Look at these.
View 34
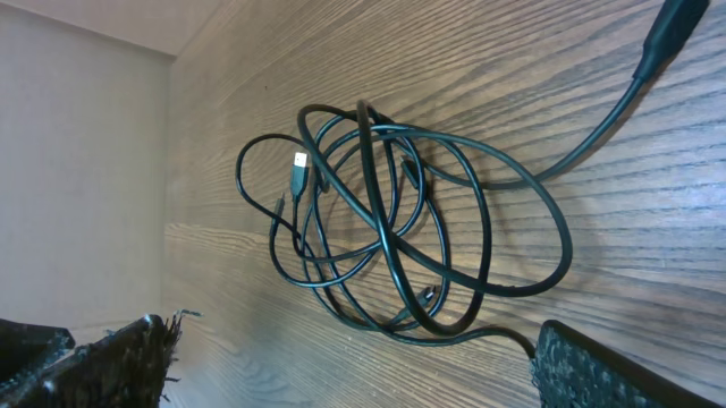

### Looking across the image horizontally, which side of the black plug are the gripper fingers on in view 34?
left

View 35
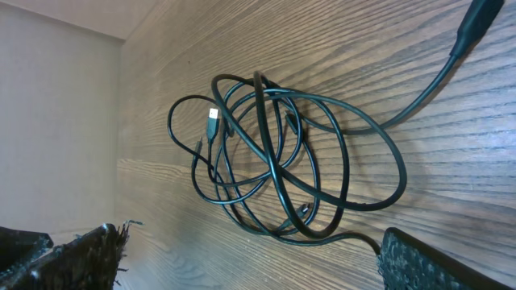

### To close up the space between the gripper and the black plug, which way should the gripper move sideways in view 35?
right

